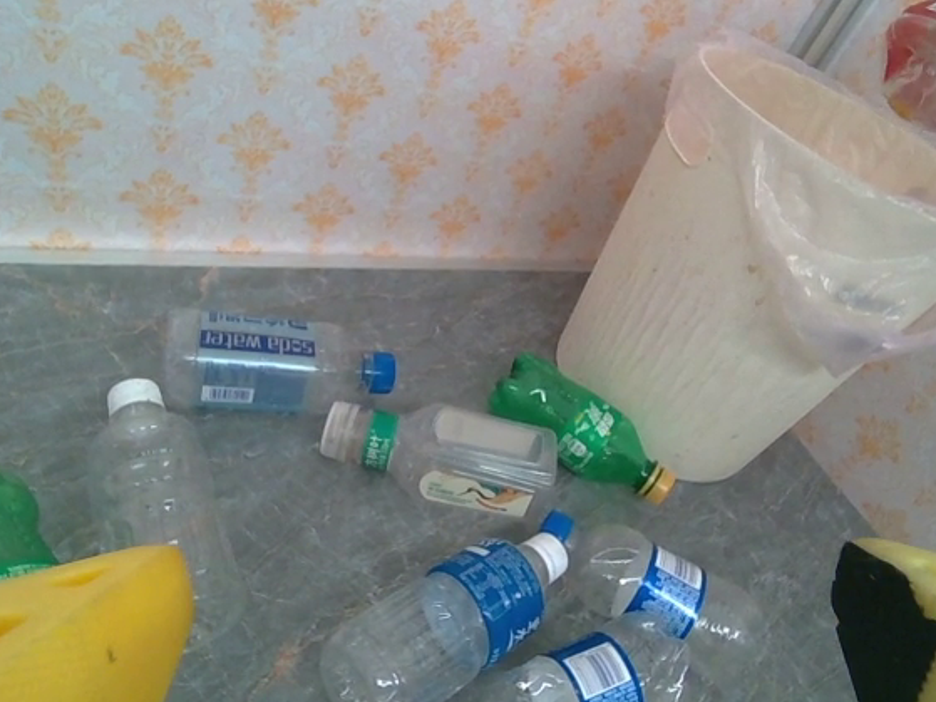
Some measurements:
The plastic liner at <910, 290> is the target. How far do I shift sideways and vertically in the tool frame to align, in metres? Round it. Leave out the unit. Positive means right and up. 0.26, -0.09
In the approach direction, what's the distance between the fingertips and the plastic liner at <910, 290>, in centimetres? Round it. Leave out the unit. 33
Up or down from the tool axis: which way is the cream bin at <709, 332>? down
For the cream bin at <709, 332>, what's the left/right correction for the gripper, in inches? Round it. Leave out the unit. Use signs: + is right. 6
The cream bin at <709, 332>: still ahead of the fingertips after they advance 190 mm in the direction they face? yes
